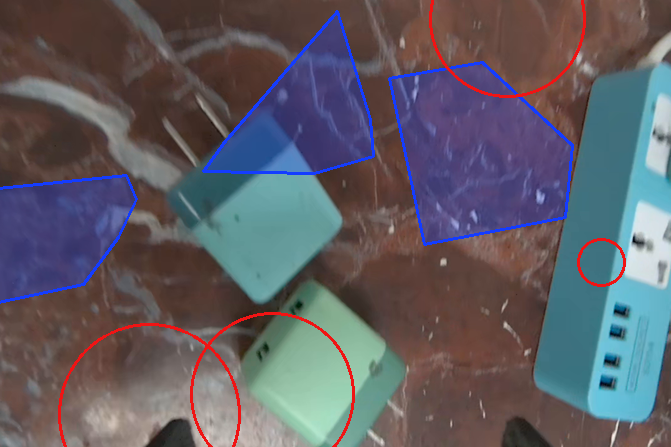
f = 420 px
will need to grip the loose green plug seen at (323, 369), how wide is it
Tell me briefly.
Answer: The loose green plug seen at (323, 369) is approximately 5.1 cm in width.
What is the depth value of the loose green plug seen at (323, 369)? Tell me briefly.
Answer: The depth of the loose green plug seen at (323, 369) is 14.3 cm.
